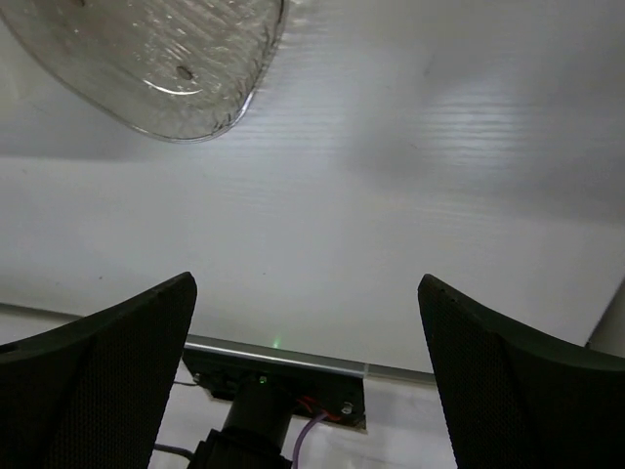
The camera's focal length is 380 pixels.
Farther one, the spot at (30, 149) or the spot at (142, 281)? spot at (142, 281)
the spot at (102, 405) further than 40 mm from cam Yes
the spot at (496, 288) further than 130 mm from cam Yes
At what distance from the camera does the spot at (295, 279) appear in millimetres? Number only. 302
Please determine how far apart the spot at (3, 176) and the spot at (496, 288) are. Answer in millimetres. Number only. 385
